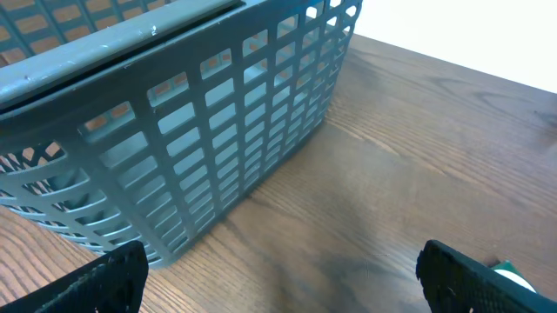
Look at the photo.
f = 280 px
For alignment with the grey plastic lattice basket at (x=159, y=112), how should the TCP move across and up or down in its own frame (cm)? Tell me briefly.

It's 7.0 centimetres left and 2.3 centimetres up.

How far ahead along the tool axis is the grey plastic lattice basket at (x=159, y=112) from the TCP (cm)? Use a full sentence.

The gripper's remaining advance to be level with the grey plastic lattice basket at (x=159, y=112) is 8.8 centimetres.

